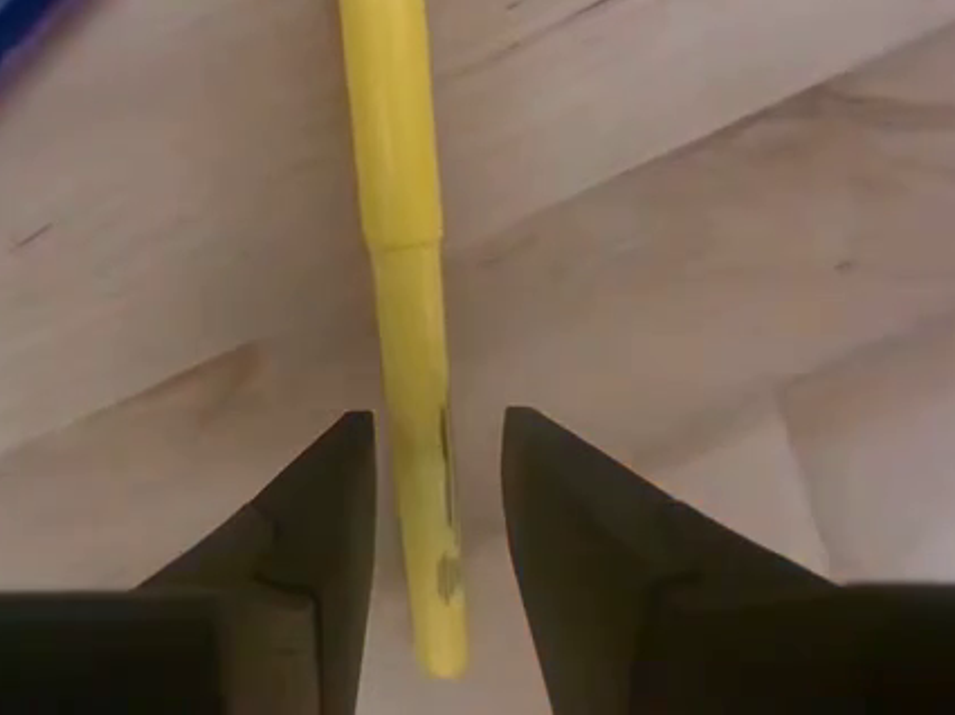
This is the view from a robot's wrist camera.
Operator: you need to point at the yellow marker @ (421, 493) - up or down in your camera picture?
Robot: Shift down, then it points at the yellow marker @ (421, 493).
